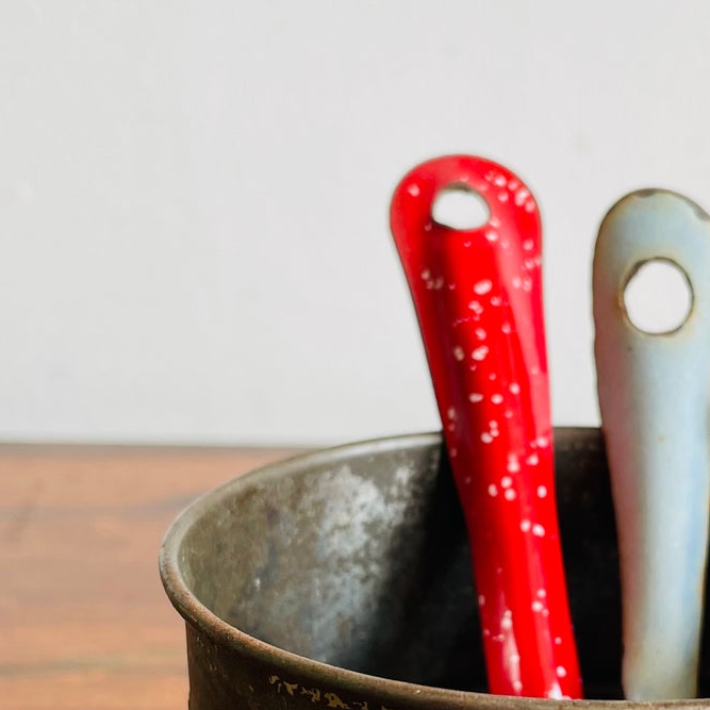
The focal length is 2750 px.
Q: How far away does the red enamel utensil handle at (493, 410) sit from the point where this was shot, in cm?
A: about 35.5 cm
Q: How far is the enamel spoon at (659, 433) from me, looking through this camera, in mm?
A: about 362 mm
